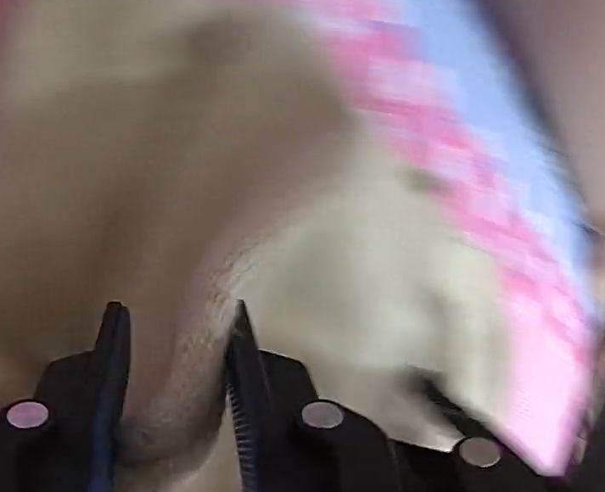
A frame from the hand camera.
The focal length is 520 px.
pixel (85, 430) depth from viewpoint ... 74 millimetres.
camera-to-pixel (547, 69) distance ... 589 millimetres.
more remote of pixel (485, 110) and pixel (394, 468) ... Pixel (485, 110).
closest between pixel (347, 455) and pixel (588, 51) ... Pixel (347, 455).
